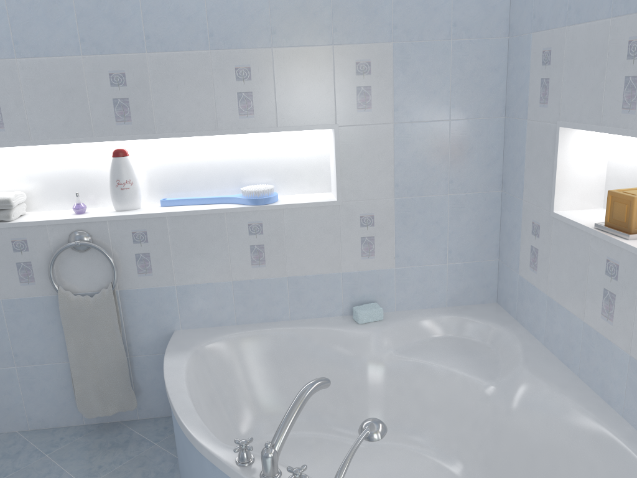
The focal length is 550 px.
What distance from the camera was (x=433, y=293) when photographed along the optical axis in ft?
8.67

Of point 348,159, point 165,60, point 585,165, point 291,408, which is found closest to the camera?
point 291,408

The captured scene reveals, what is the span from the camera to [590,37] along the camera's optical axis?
1.78 metres

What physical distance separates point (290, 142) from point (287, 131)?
0.21 m

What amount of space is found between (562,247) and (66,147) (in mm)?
2126

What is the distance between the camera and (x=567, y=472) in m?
1.80

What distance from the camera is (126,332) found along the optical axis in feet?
8.31

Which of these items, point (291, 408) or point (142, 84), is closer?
point (291, 408)

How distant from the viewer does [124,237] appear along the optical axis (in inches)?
95.1

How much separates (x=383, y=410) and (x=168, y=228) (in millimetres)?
1228

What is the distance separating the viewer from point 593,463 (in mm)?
1723

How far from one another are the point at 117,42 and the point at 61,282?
3.48 ft

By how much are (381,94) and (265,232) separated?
78cm

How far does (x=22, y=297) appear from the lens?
8.01ft

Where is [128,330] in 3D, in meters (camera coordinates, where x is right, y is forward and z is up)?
(-0.87, 2.53, -0.42)

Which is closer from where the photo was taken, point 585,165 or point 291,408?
point 291,408

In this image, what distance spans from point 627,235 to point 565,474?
802 mm

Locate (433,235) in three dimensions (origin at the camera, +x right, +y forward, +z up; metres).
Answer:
(0.54, 2.56, 0.02)

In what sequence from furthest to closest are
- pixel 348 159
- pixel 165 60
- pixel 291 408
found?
pixel 348 159 > pixel 165 60 > pixel 291 408

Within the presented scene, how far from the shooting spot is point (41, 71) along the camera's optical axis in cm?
220

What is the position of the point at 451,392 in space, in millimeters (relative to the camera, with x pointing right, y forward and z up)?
(547, 2263, -629)

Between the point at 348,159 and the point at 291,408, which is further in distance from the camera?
the point at 348,159

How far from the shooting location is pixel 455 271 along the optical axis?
8.60 feet
